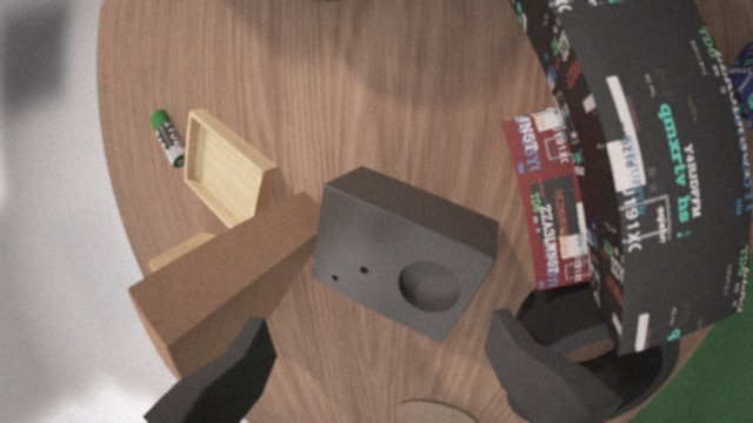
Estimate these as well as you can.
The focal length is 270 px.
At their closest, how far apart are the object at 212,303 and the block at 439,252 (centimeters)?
0.9 cm
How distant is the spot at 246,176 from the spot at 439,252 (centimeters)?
15.5 cm
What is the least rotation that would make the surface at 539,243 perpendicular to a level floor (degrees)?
90°
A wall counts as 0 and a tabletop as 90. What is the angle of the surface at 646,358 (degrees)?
0°
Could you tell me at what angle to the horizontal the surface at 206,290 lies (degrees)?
90°
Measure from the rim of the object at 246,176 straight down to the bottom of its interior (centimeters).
1.1 cm
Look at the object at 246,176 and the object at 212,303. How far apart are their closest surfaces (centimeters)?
1.7 cm
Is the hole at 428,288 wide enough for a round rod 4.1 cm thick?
no
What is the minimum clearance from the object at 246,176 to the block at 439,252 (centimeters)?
6.1 cm
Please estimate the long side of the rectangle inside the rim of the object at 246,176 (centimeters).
9.6 cm
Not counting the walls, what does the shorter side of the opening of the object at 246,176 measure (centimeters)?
6.6 cm
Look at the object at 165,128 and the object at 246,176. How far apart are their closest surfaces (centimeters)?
1.2 cm
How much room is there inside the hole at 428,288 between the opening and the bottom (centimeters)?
0.6 cm
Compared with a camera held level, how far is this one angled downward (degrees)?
57°
